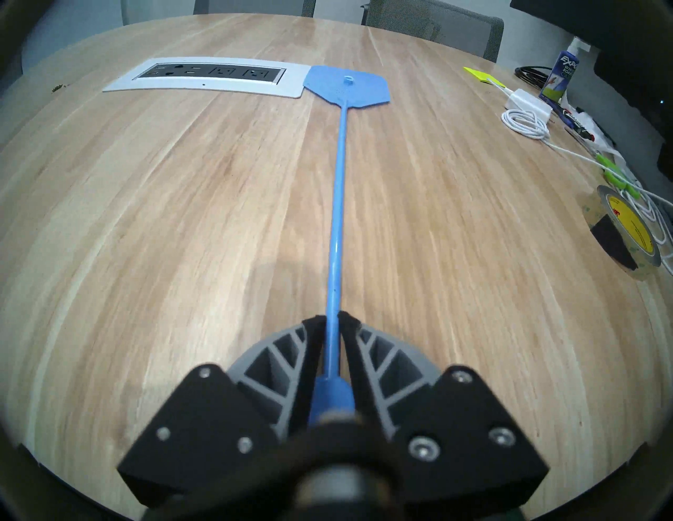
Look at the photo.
The estimated depth of the blue fly swatter at x=337, y=218 from the camera is 0.160 m.
Seen from the camera, of the spot at x=171, y=87 and the spot at x=502, y=214 the further one is the spot at x=171, y=87.
From the look of it, the spot at x=227, y=453 is 0.048 m from the camera.
Along the camera's viewing axis, the spot at x=418, y=298 is 0.136 m out.
Of the spot at x=194, y=470 and the spot at x=214, y=175, nearest the camera position is the spot at x=194, y=470.
In this image, the depth of the spot at x=183, y=339 is roughly 0.106 m.
